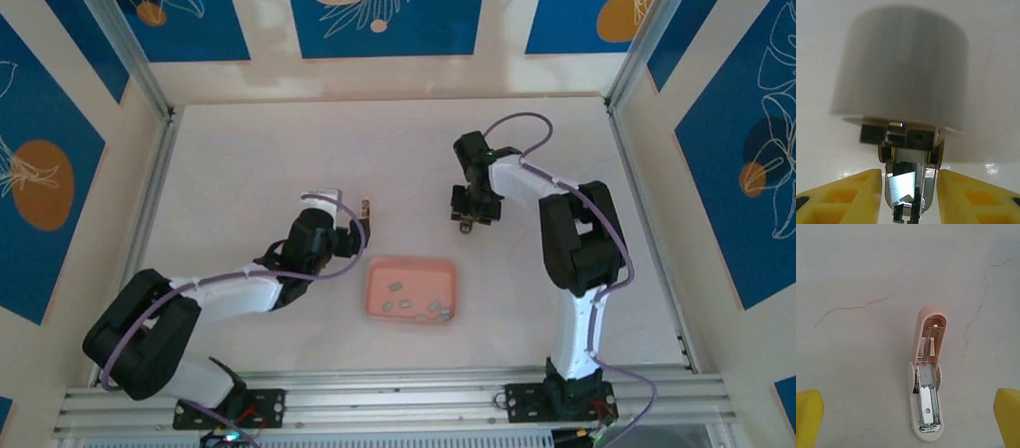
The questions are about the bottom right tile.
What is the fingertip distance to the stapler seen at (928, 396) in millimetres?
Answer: 88 mm
